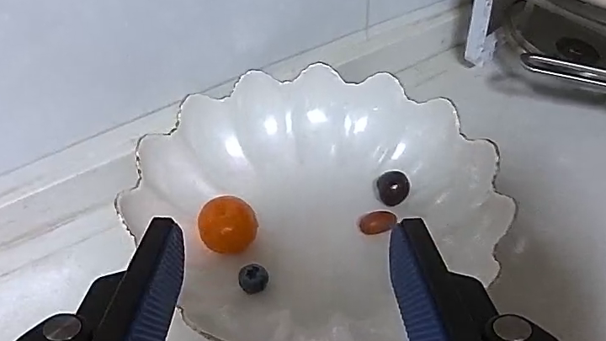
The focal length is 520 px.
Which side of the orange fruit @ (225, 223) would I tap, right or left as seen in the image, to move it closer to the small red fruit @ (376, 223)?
left
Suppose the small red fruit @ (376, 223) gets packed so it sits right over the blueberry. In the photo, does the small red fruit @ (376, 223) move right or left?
left
